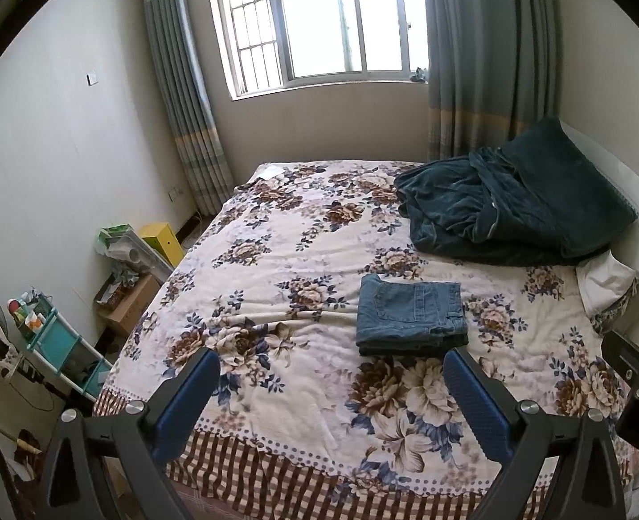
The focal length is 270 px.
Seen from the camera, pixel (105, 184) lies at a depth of 1.38 m.
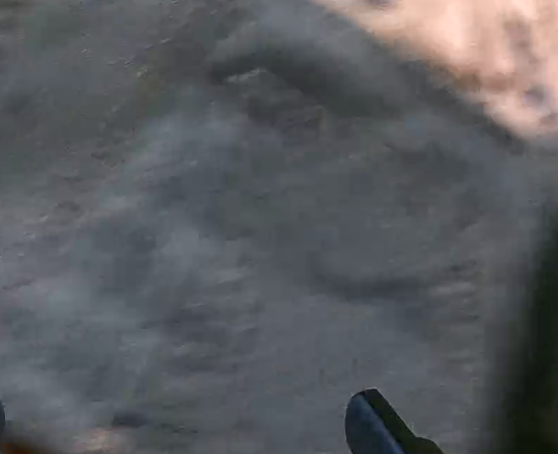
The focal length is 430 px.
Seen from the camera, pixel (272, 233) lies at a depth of 0.13 m.
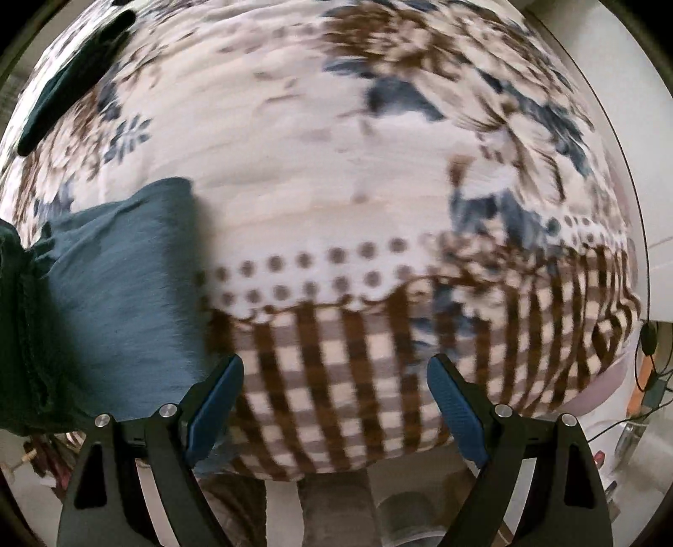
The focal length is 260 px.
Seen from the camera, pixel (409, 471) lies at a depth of 0.58 m.
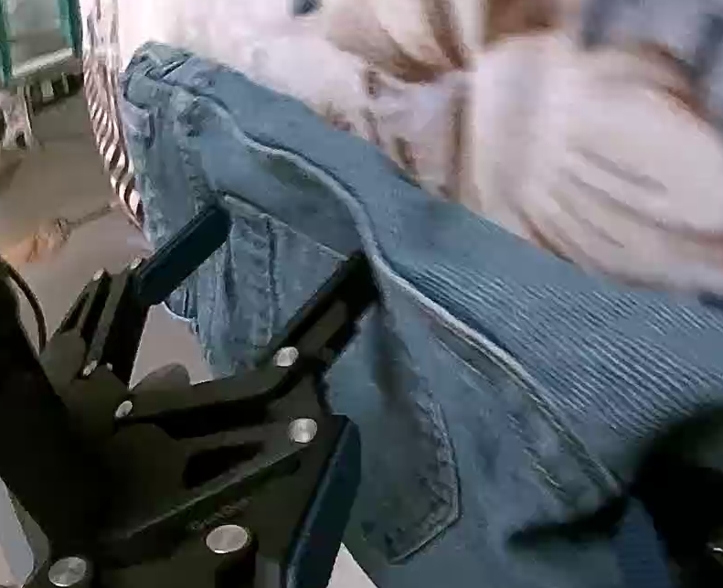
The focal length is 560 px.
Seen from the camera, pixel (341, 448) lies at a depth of 0.11 m.
